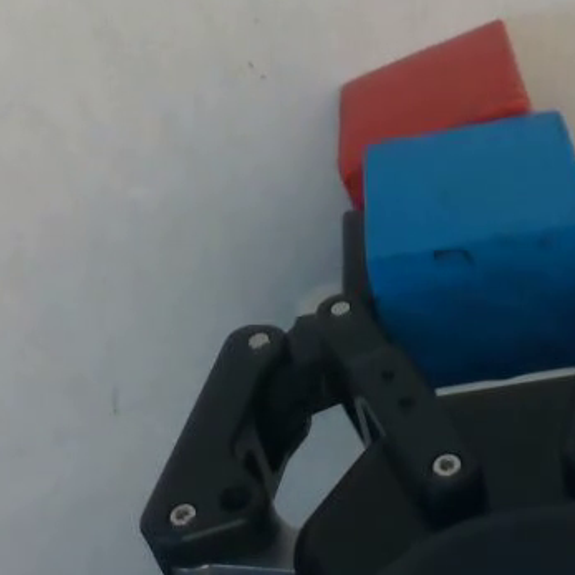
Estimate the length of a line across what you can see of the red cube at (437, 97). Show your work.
Real size ≈ 5.3 cm
Opposite edges: (339, 154), (514, 54)
Size in pixels = √((514 − 339)² + (154 − 54)²) = 202 px
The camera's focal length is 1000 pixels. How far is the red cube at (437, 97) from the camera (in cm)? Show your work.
Distance from the camera = focal length × real size ÷ size in pixels = 1000 × 5.3 ÷ 202 = 26.2 cm
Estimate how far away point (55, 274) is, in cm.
33.9
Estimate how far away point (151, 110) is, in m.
0.30
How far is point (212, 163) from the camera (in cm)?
31.2
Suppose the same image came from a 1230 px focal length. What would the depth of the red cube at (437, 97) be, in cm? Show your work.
Distance from the camera = focal length × real size ÷ size in pixels = 1230 × 5.3 ÷ 202 = 32.3 cm
